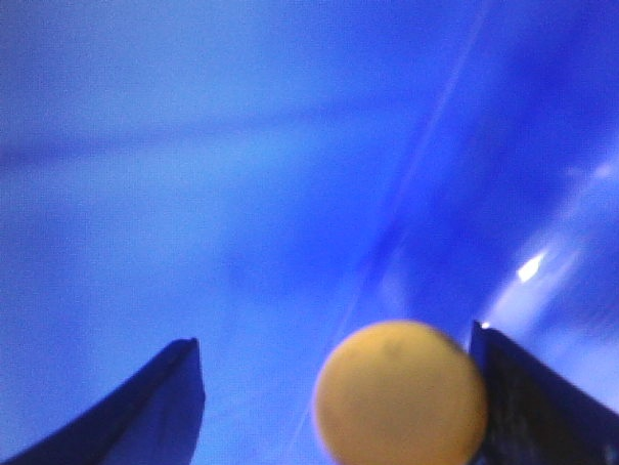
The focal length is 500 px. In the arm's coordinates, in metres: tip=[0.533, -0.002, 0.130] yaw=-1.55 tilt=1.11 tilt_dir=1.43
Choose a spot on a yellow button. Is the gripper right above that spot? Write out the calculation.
Yellow button: pixel (398, 404)
Spot straight below the gripper: (337, 372)
Error right in the picture ~ 0.018 m
Error up in the picture ~ 0.001 m
Picture right, in the arm's axes = (cos(yaw), sin(yaw)) = (cos(-1.55), sin(-1.55)) = (0.021, -1.000)
Picture up, in the arm's axes = (-sin(yaw), cos(yaw)) = (1.000, 0.021)
Move = error right * picture right + error up * picture up = 0.018 * (0.021, -1.000) + 0.001 * (1.000, 0.021) = (0.001, -0.018) m
Goal = tip + move = (0.533, -0.002) + (0.001, -0.018) = (0.534, -0.020) m
Length of the move = sqrt(0.001**2 + (-0.018)**2) = 0.018 m
Lined up (within 0.02 m)? 0.018 < 0.02, so yes
